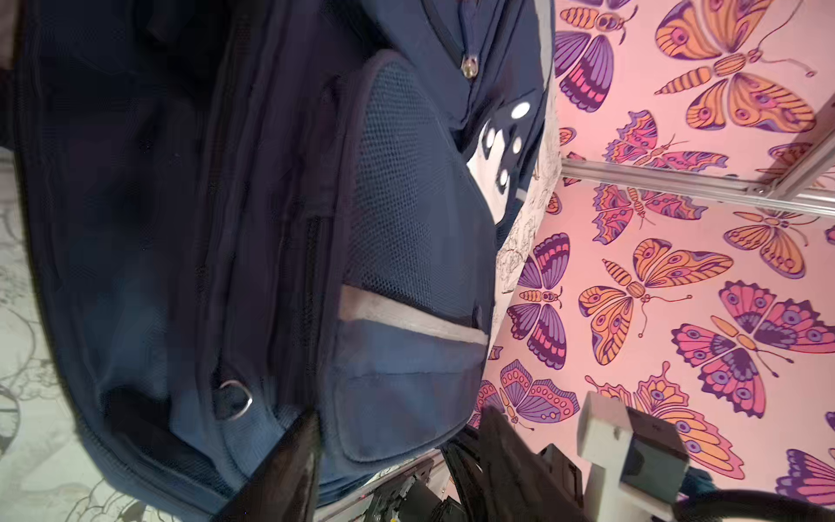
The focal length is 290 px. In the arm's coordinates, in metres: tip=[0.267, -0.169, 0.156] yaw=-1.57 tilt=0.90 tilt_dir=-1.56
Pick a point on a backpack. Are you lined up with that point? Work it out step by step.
Backpack: pixel (314, 242)
Going straight down, the gripper lands at: (404, 420)
Offset right in the image ≈ 0.001 m
Offset up in the image ≈ 0.049 m
Image right, in the arm's axes = (cos(yaw), sin(yaw)) = (cos(-1.57), sin(-1.57)) = (0.001, -1.000)
Image up, in the arm's axes = (-sin(yaw), cos(yaw)) = (1.000, 0.001)
Move = offset right × image right + offset up × image up = 0.001 × (0.001, -1.000) + 0.049 × (1.000, 0.001) = (0.049, -0.001) m
Target = tip + move = (0.267, -0.169) + (0.049, -0.001) = (0.316, -0.170) m
Length of the move = √(0.049² + (-0.001)²) = 0.049 m
Lined up (within 0.02 m)? 0.049 ≥ 0.02, so no
